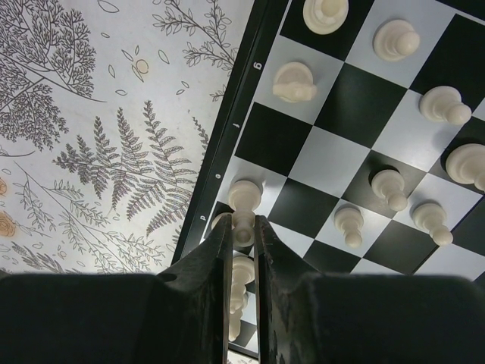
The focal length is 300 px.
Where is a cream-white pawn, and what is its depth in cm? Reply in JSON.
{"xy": [430, 215], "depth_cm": 15.2}
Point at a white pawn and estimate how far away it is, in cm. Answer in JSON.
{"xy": [442, 105], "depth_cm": 12.7}
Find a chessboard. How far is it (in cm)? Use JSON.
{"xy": [314, 153], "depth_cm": 15.4}
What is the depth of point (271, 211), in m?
0.175
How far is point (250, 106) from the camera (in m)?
0.148
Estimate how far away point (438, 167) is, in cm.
14.7
